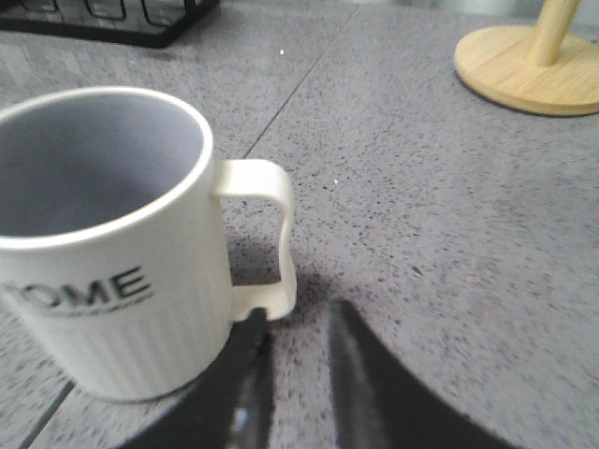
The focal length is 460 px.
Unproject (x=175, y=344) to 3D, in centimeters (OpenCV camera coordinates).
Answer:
(-4.2, 4.6, 16.2)

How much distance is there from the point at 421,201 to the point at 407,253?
42 mm

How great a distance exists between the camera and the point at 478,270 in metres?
0.228

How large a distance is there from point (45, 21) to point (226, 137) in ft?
0.844

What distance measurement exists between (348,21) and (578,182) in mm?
283

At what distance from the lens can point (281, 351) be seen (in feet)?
0.648

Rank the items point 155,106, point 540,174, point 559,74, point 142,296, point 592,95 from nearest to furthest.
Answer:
1. point 142,296
2. point 155,106
3. point 540,174
4. point 592,95
5. point 559,74

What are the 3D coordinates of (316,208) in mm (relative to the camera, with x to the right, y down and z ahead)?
(12, -3, 263)

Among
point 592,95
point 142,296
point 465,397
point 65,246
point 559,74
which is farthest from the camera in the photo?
point 559,74

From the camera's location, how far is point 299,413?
0.585 feet

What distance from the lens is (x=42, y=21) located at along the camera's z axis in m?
0.439

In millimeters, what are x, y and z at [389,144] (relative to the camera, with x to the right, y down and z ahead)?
(62, -46, 308)

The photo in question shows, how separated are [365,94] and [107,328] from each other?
273 millimetres

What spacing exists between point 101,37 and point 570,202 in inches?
15.98

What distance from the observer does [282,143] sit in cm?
31.1

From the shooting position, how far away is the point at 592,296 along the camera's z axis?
0.217 m

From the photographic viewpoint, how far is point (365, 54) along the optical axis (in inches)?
16.12

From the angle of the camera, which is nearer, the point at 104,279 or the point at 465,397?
the point at 104,279

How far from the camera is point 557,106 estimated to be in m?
0.323

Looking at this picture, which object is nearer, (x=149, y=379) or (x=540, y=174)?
(x=149, y=379)

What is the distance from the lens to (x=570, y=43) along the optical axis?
38.8cm

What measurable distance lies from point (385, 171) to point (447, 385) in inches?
5.47

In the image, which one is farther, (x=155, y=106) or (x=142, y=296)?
(x=155, y=106)
